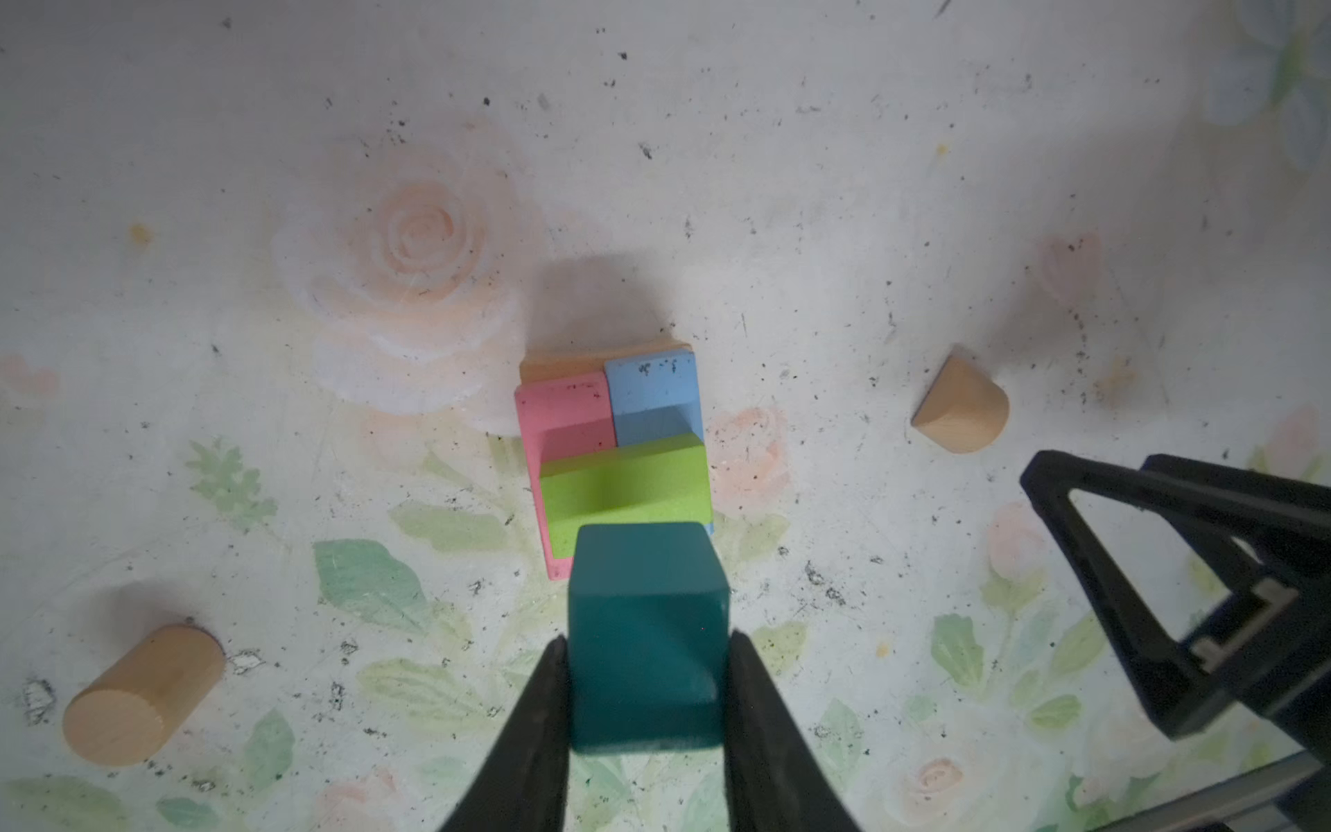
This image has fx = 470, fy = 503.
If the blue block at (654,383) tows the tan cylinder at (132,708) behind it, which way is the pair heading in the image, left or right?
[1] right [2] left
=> 1
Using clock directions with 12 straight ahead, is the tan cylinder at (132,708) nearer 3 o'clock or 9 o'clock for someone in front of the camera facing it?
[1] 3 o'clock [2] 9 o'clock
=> 1
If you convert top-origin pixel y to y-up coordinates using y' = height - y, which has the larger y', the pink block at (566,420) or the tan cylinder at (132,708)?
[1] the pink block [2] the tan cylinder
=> 1
